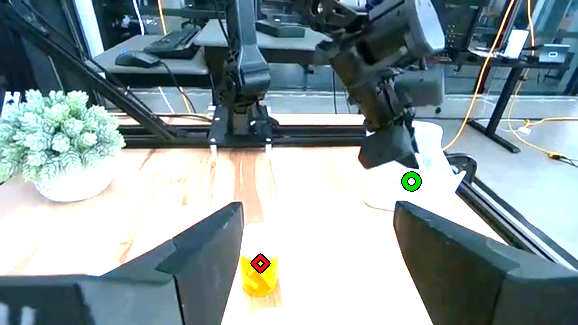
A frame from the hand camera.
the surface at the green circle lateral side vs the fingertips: right
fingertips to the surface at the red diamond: 19.2 centimetres
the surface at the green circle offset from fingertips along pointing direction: 28.2 centimetres
